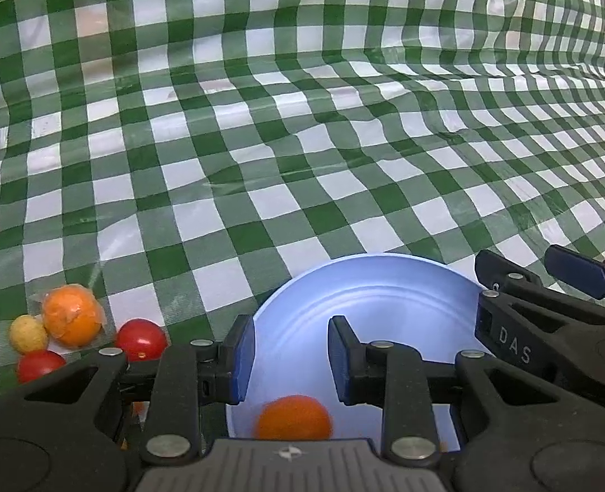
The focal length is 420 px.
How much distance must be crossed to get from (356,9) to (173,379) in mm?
491

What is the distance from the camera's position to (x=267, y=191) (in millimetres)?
329

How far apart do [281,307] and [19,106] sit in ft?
1.114

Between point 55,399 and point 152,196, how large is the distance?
10.22 inches

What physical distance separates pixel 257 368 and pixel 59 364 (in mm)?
117

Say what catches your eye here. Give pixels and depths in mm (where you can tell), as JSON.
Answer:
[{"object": "small yellow fruit", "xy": [29, 333], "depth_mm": 211}, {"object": "blue bowl", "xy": [383, 293], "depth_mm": 276}, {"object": "orange fruit", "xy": [295, 419]}]

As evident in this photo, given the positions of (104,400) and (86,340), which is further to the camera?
(86,340)

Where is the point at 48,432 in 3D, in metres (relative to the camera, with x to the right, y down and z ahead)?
(-0.043, 0.033, 0.056)

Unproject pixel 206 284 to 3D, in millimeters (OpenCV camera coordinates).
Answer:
(-64, 26, 271)

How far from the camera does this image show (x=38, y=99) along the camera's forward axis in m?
0.341

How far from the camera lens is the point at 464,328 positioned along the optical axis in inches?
10.57

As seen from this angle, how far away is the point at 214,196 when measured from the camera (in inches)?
12.54

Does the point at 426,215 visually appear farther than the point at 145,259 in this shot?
Yes

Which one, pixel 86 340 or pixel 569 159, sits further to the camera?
pixel 569 159

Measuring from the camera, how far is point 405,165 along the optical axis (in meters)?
0.370

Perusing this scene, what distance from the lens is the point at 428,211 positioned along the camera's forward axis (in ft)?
1.113

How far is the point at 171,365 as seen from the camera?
0.088 m

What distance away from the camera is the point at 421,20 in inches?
19.12
